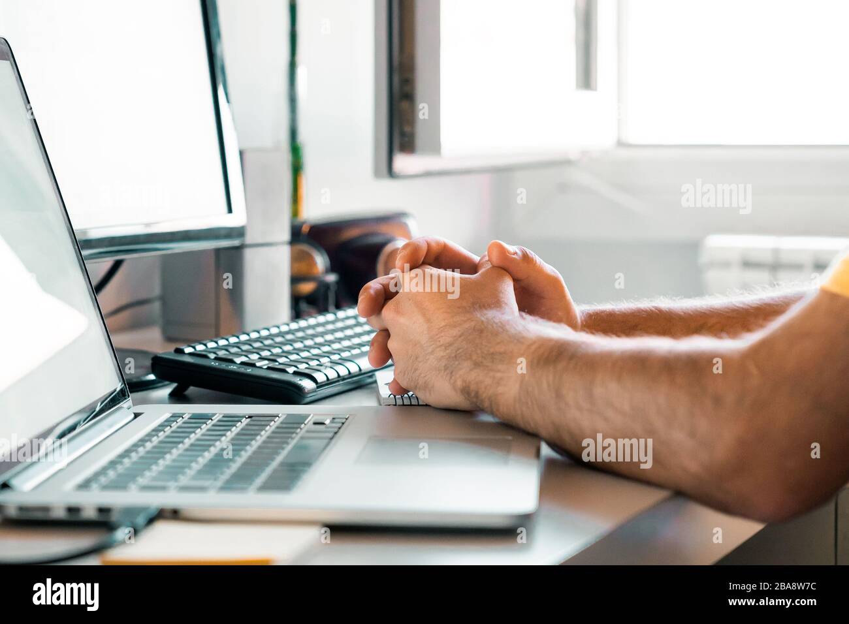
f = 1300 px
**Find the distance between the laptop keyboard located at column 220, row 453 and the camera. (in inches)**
26.7 inches

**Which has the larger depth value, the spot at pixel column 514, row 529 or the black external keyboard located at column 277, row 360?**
the black external keyboard located at column 277, row 360

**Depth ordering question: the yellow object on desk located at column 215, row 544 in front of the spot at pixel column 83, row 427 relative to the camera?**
yes

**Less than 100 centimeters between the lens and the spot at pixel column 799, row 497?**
yes

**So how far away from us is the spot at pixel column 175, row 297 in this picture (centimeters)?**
109.0 centimeters

